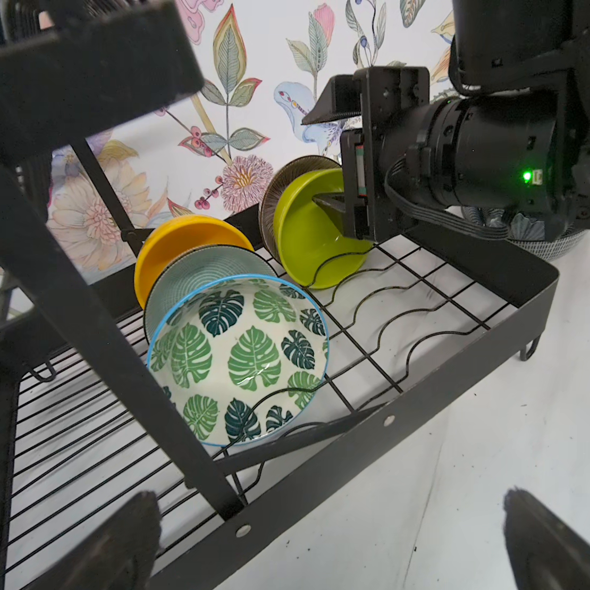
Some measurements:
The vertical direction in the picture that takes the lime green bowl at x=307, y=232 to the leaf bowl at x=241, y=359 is down.
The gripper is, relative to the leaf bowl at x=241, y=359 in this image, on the right.
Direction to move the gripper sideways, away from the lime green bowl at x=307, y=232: right.
